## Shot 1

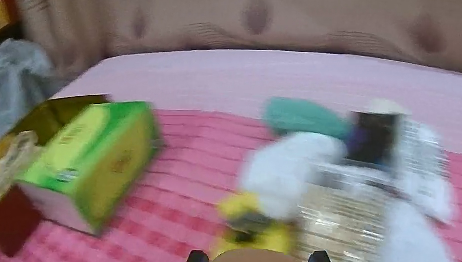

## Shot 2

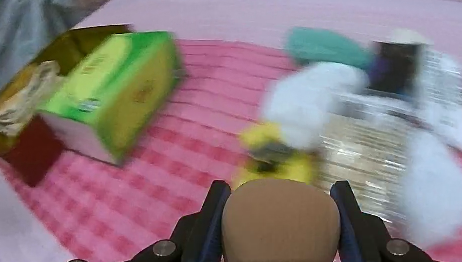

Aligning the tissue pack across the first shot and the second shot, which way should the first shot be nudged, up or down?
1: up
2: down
1: up
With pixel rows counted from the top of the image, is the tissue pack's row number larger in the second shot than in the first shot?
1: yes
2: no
2: no
